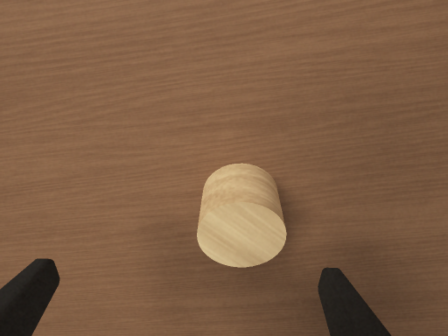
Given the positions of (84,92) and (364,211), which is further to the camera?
(364,211)

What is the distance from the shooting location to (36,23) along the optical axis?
0.106m

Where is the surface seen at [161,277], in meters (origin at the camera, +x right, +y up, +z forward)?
(-0.038, -0.066, 0.179)

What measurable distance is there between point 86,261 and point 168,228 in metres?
0.058

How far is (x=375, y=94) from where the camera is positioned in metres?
0.117

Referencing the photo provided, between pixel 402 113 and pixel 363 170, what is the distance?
0.094 feet

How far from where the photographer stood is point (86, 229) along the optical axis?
6.28 inches

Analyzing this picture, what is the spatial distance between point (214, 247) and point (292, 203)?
4.7 centimetres

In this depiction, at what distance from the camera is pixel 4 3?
103 millimetres

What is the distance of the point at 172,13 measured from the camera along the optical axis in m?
0.103

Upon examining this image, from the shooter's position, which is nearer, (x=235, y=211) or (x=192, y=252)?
(x=235, y=211)

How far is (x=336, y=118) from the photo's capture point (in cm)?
12.2

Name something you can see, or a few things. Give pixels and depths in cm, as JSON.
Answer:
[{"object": "cylinder", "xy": [241, 216], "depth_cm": 11.5}]

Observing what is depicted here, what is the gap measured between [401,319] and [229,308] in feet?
0.373

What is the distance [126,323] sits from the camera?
20.6 cm

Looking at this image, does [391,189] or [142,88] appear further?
[391,189]

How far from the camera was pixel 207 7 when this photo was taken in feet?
0.335

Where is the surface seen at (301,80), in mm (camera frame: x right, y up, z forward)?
(30, 34, 114)
